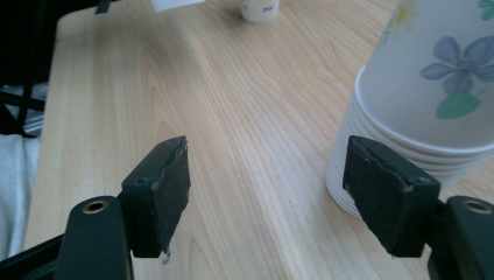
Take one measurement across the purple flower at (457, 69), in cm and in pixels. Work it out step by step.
Actual size ≈ 1.8 cm
Edge pixels: (456, 41), (459, 92)
Size in the image = √((459 − 456)² + (92 − 41)²) = 51 px
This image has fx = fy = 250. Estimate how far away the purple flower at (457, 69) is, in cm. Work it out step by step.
Depth = focal length × actual size ÷ size in the image = 250 × 1.8 ÷ 51 = 8.8 cm
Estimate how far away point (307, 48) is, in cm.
31.7
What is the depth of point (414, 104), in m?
0.103
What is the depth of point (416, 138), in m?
0.111
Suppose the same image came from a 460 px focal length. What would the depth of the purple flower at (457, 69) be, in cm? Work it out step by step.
Depth = focal length × actual size ÷ size in the image = 460 × 1.8 ÷ 51 = 16.2 cm
